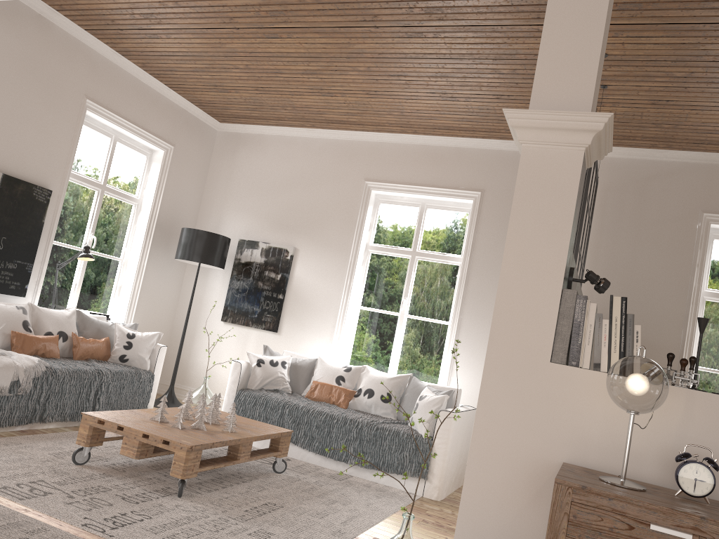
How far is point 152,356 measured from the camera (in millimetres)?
5255

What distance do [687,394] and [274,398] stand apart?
3.53 meters

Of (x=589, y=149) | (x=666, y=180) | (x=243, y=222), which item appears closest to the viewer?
(x=589, y=149)

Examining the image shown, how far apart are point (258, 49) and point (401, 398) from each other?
3.07 meters

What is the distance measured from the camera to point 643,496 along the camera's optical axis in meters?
1.77

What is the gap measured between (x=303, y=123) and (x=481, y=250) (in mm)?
2302

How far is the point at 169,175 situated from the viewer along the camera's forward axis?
6.51 meters

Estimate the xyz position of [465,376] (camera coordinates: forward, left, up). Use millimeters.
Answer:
(5653, -959, -972)

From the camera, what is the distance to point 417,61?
15.0 feet

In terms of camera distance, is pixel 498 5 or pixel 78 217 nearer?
pixel 498 5

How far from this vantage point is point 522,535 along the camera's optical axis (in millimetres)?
2172

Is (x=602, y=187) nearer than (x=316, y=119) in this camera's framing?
Yes

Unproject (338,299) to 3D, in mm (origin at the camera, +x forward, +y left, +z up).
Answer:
(6235, 207, -299)

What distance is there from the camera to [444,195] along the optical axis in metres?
6.05

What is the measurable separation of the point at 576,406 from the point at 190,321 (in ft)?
17.5

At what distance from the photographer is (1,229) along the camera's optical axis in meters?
4.80

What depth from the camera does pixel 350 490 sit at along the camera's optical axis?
13.9 ft

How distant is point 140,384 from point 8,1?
3.08 metres

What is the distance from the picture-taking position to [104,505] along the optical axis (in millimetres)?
2999

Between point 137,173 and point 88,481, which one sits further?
point 137,173

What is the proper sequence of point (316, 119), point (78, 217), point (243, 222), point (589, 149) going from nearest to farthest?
point (589, 149)
point (78, 217)
point (316, 119)
point (243, 222)

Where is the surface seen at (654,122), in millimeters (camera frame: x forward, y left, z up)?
(4805, -2279, 1135)

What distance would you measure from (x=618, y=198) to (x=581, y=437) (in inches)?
150
